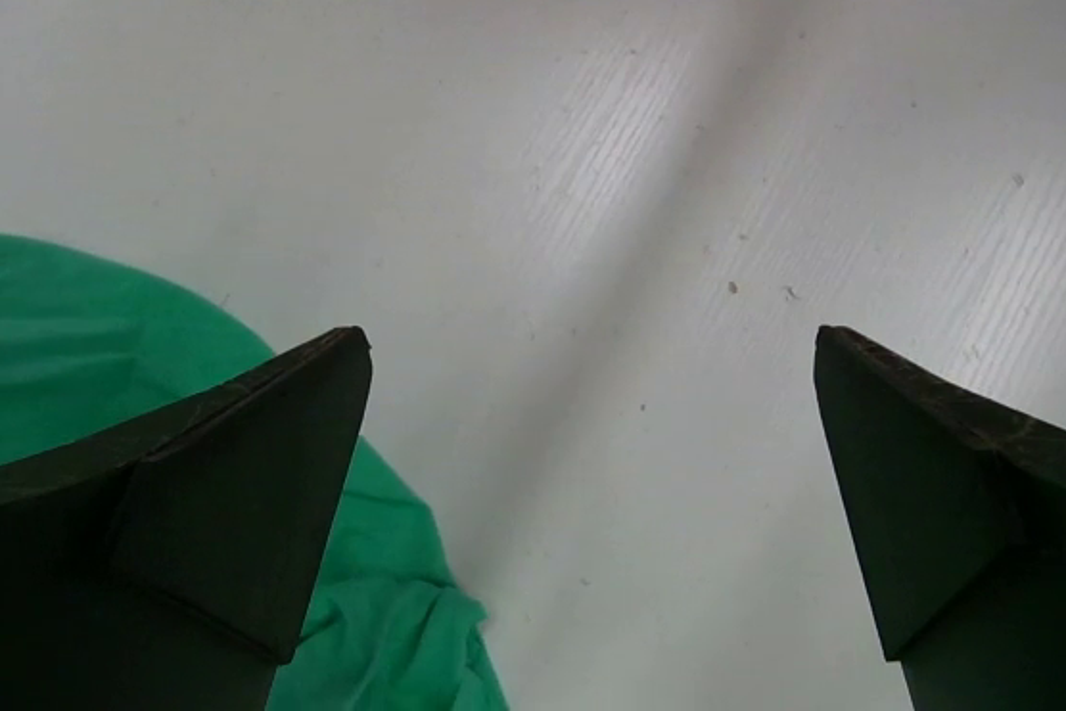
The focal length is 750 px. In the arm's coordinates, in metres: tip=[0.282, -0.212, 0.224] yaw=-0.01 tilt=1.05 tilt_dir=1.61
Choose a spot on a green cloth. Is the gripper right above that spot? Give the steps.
Green cloth: at (104, 342)
Spot straight below the gripper: (646, 366)
Offset right in the image: about -0.245 m
Offset up in the image: about 0.012 m
Image right, in the arm's axes = (cos(yaw), sin(yaw)) = (cos(-0.01), sin(-0.01)) = (1.000, -0.010)
Image up, in the arm's axes = (-sin(yaw), cos(yaw)) = (0.010, 1.000)
Move = offset right * image right + offset up * image up = -0.245 * (1.000, -0.010) + 0.012 * (0.010, 1.000) = (-0.245, 0.014) m
Target = tip + move = (0.282, -0.212) + (-0.245, 0.014) = (0.037, -0.198) m
Distance to move = sqrt((-0.245)^2 + 0.014^2) = 0.245 m
Lined up (within 0.02 m)? 0.245 >= 0.02, so no
